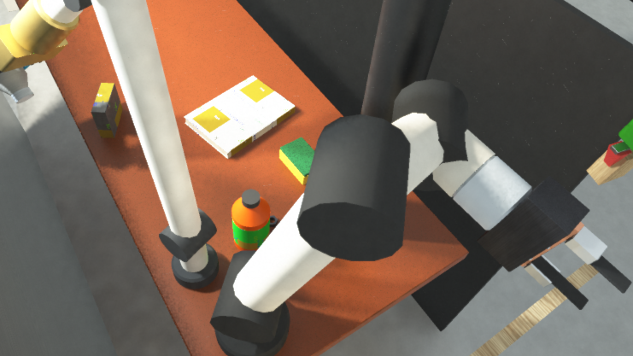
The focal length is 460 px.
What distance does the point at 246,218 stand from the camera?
2.493 ft

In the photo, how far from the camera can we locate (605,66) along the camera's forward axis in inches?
33.38

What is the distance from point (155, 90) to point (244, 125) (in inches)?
20.74

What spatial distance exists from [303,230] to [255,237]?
0.412m

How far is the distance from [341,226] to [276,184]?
565 mm

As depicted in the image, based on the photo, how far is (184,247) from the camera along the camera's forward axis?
26.59 inches

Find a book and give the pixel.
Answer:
(239, 116)

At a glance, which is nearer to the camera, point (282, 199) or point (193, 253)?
point (193, 253)

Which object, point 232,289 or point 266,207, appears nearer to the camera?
point 232,289

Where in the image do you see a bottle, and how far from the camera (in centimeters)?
(250, 220), 76.1 centimeters

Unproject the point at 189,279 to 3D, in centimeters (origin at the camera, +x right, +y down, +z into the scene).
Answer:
(-21.0, 16.8, 76.1)

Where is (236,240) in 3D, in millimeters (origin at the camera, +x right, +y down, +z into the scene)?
(-143, 111, 824)

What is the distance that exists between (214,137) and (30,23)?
0.404 metres

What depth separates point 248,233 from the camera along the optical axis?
2.562 ft

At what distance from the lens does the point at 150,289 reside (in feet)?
5.645

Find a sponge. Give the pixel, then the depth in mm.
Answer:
(297, 158), 940 mm

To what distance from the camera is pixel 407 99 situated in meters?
0.546

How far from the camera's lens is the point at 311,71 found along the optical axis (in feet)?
5.795

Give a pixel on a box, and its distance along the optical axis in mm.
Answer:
(107, 110), 919 mm

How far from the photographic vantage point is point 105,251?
1.794m
